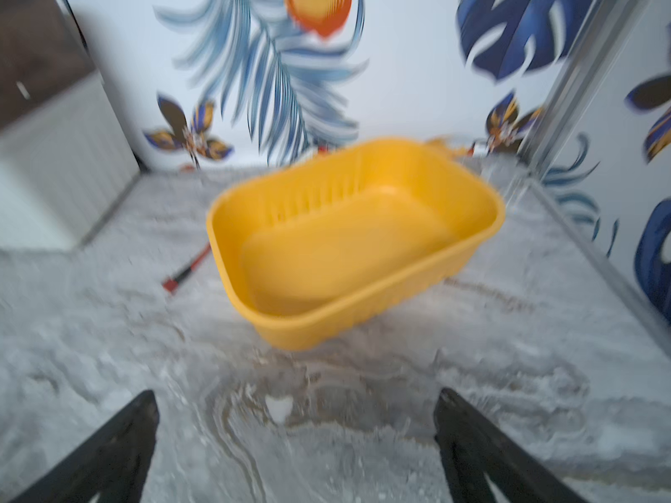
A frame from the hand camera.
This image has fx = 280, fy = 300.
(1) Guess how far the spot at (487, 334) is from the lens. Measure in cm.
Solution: Depth: 25.6 centimetres.
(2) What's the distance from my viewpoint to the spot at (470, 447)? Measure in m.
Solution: About 0.084 metres.
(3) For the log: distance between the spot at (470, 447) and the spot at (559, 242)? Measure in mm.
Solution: Best guess: 322 millimetres.
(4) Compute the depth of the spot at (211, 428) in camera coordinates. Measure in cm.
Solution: 19.7 centimetres.
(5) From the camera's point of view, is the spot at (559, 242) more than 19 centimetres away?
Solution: Yes
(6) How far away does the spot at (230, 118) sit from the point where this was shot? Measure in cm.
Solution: About 40.2 centimetres from the camera.
